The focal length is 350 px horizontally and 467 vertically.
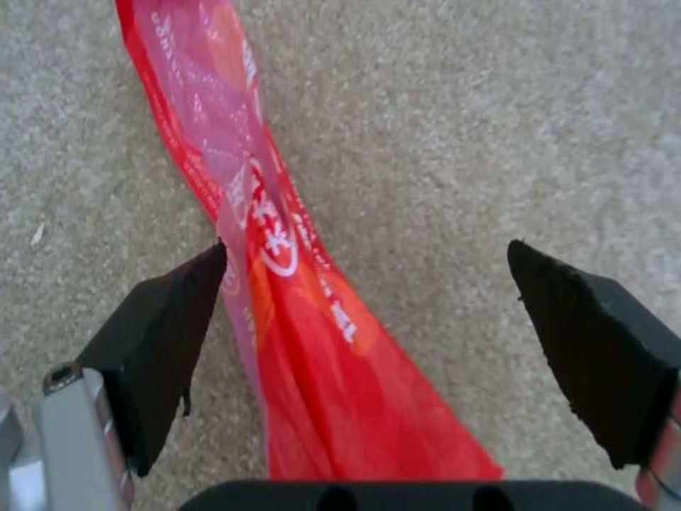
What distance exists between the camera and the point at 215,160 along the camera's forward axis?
0.447 ft

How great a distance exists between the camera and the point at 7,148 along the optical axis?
16.6 cm

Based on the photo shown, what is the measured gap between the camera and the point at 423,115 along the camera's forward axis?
0.195m

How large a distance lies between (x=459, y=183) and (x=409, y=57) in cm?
6.5

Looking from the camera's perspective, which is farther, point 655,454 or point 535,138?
point 535,138

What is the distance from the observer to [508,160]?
19.4 centimetres

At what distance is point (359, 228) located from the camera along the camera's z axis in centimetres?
17.6

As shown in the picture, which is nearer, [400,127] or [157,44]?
[157,44]

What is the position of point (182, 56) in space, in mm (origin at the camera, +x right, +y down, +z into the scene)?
(-63, -59, 136)

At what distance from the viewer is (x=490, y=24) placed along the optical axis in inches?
8.41

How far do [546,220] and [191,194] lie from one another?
19.0 centimetres

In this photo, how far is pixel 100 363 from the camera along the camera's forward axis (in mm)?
69

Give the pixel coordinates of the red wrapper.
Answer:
(284, 284)

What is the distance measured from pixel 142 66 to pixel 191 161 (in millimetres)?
37

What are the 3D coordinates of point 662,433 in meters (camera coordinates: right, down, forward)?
(0.066, 0.028, 0.070)

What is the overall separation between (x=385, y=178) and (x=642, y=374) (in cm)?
12.8

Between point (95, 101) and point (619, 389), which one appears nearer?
point (619, 389)

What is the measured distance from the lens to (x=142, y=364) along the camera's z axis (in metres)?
0.074
